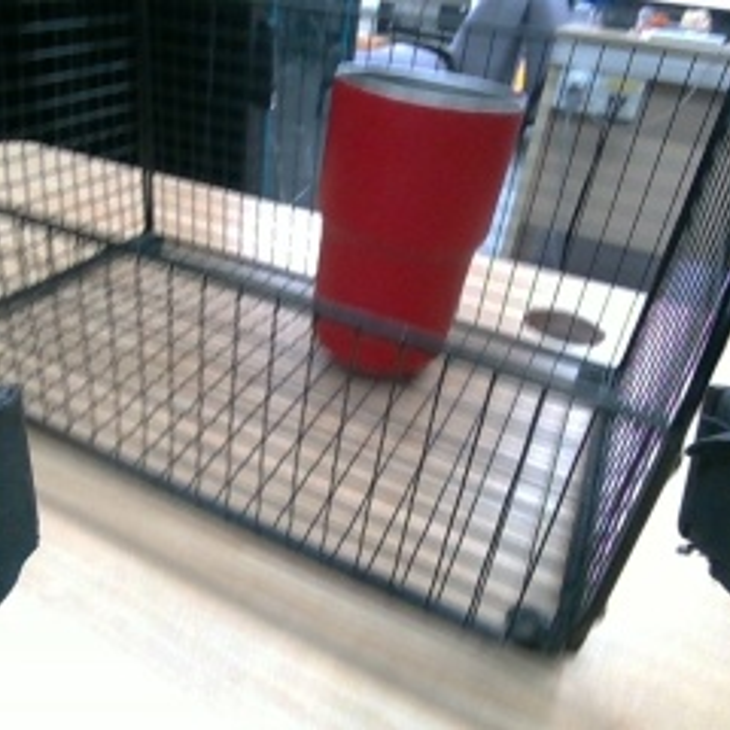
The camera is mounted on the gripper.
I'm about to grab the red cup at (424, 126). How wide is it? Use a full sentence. The red cup at (424, 126) is roughly 2.8in across.
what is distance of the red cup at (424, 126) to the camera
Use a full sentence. The camera is separated from the red cup at (424, 126) by 10.3in.
